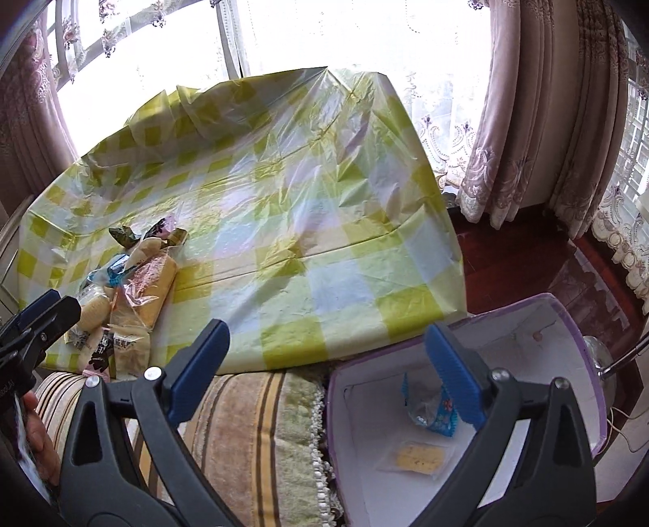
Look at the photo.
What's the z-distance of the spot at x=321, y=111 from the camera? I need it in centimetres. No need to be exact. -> 43 centimetres.
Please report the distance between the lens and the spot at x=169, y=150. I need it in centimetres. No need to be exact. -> 54 centimetres.
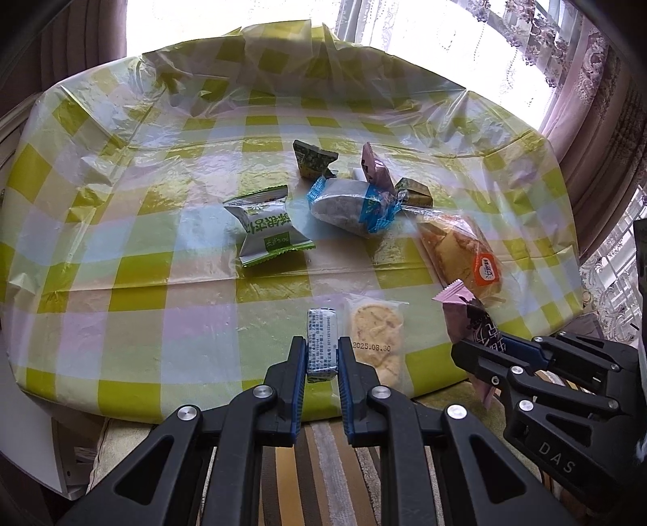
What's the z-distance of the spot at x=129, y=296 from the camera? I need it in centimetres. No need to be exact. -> 16 centimetres.
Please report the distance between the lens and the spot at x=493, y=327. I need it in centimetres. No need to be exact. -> 12 centimetres.
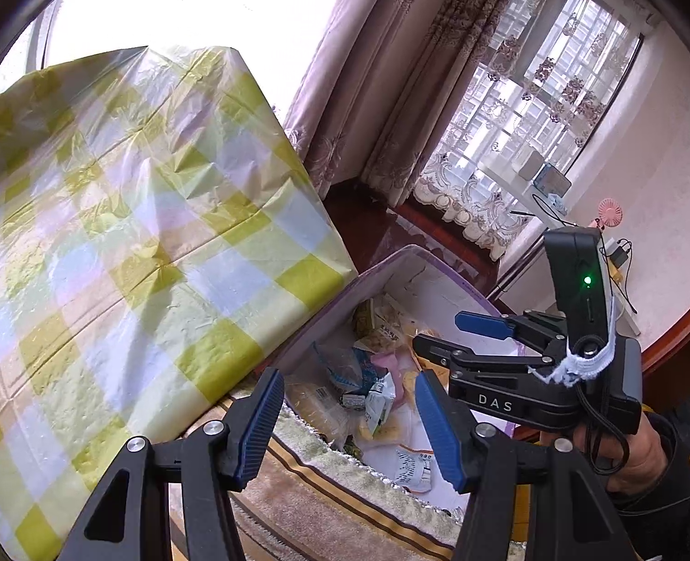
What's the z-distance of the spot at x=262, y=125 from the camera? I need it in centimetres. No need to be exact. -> 27 centimetres.
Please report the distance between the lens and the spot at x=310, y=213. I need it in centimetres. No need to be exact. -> 29 centimetres.
